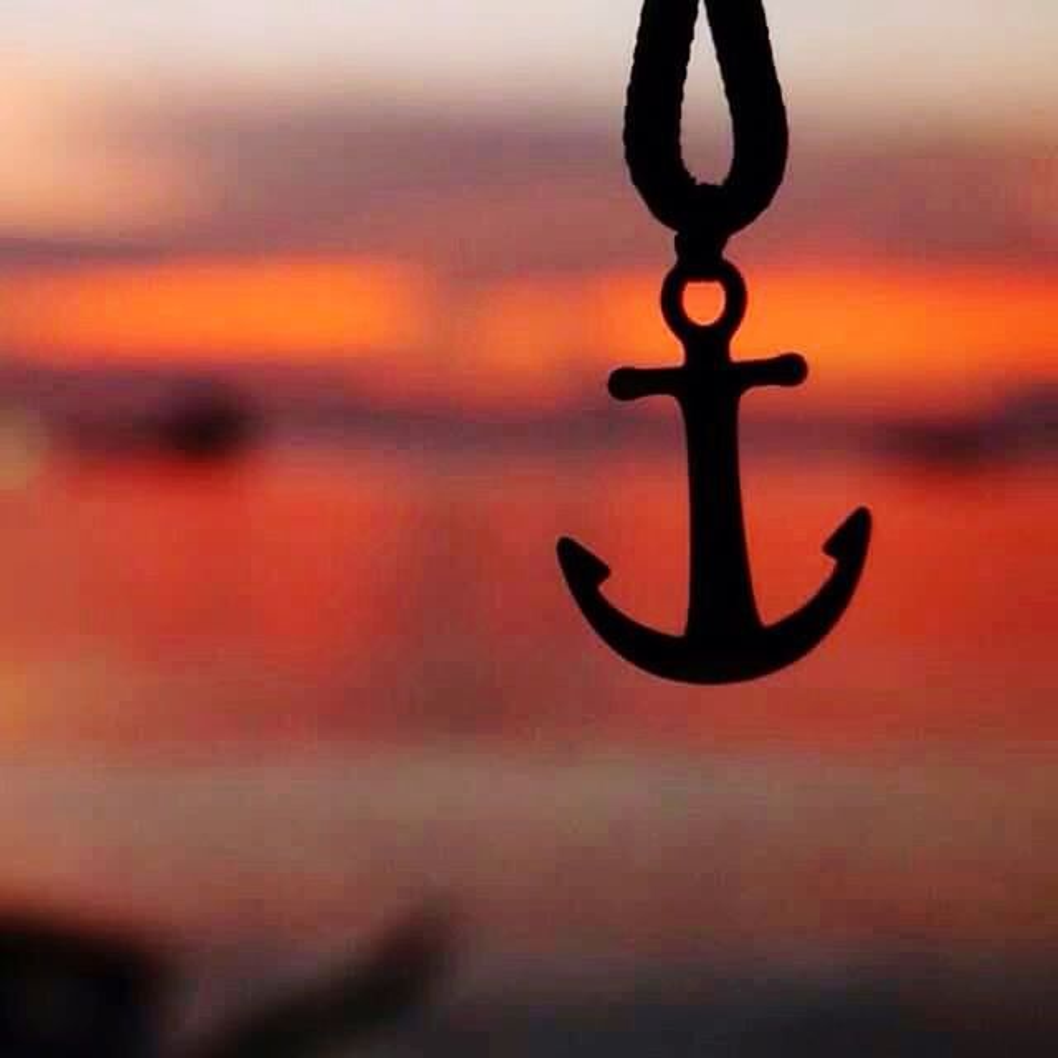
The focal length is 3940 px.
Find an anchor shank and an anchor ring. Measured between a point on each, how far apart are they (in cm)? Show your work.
Anchor shank: pixel (716, 508), depth ~ 28.7 cm
Anchor ring: pixel (705, 275), depth ~ 28.9 cm
Difference in the image plane ~ 1.7 cm
Depth difference = 28.9 - 28.7 = 0.2 cm
Straight-line distance = sqrt(difference in the image plane**2 + depth difference**2) = sqrt(1.7**2 + 0.2**2) = 1.7 cm
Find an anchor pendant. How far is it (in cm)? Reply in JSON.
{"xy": [714, 514], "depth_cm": 28.8}
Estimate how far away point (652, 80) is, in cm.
28.8
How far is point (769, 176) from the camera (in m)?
0.286
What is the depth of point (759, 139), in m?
0.285
